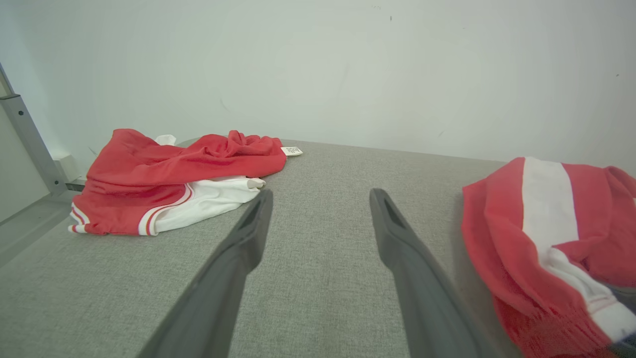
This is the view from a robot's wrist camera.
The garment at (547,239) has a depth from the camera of 0.202 m.
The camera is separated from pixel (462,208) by 0.313 m.
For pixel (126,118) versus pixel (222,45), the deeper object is pixel (126,118).
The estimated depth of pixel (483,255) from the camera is 0.213 m.
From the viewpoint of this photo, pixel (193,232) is 0.256 m away.
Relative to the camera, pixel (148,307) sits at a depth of 0.194 m.
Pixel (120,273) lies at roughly 0.216 m from the camera.
